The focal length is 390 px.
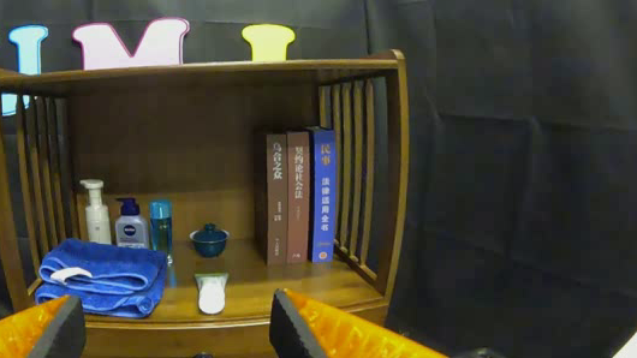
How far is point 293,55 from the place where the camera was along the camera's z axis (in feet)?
3.815

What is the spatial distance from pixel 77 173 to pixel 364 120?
58.1cm

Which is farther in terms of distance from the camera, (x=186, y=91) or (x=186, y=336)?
(x=186, y=91)

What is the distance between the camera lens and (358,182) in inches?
26.67

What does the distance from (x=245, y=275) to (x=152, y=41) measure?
817mm

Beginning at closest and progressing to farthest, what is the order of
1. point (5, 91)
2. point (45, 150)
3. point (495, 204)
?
point (5, 91), point (45, 150), point (495, 204)

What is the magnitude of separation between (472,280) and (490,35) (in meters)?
0.755

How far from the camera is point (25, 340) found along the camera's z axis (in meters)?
0.084

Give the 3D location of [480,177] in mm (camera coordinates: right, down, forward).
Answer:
(458, 6, 1034)

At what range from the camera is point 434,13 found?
108.9cm

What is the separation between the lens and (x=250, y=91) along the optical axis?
2.569 feet

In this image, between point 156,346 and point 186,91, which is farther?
point 186,91

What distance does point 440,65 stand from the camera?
1.103m

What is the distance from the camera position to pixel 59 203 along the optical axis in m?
0.614

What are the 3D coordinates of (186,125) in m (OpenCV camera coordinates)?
(-0.263, -0.124, 0.754)

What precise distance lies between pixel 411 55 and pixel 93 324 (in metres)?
1.165

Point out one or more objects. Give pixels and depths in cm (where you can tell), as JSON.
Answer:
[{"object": "small bowl", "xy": [209, 240], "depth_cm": 70.2}, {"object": "drawer", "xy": [185, 347], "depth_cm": 47.9}, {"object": "blue towel", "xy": [102, 278], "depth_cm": 47.6}, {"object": "countertop", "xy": [293, 284]}]

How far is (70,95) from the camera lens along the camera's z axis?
0.597 metres
